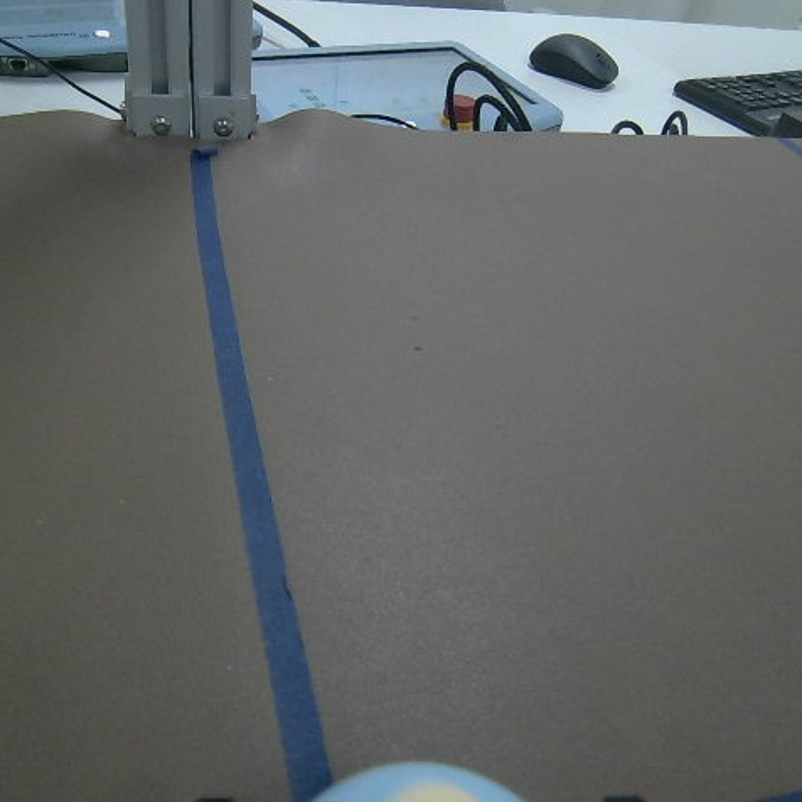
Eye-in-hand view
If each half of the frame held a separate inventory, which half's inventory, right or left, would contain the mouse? right
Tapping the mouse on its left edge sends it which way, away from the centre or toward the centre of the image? away from the centre
